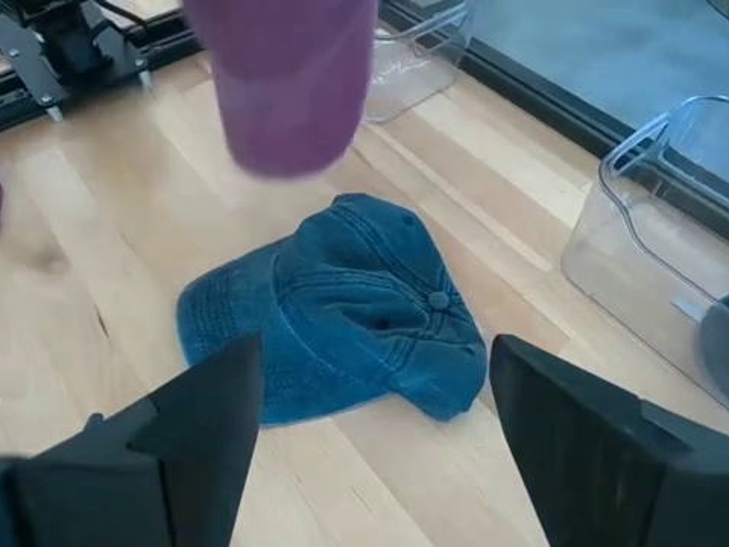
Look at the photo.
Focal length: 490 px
1. Would the surface at column 612, row 483 be farther from the viewpoint than the surface at column 593, row 26?
A) No
B) Yes
A)
2. Find the distance between the surface at column 591, row 482 and the camera.
A) 283 millimetres
B) 70 millimetres
C) 568 millimetres
D) 141 millimetres
B)
3. depth of the surface at column 661, row 78
A) 4102 millimetres
B) 2117 millimetres
C) 1093 millimetres
B)
4. Depth order question: does the surface at column 530, row 193 come after the surface at column 488, row 453 going away from the camera?
A) Yes
B) No
A)
5. Camera-to-surface at column 66, row 137 range?
A) 510 millimetres
B) 1354 millimetres
C) 831 millimetres
A)
6. dist the surface at column 593, row 26 to the surface at column 530, row 193?
A) 633 millimetres
B) 2295 millimetres
C) 333 millimetres
D) 1205 millimetres
B)
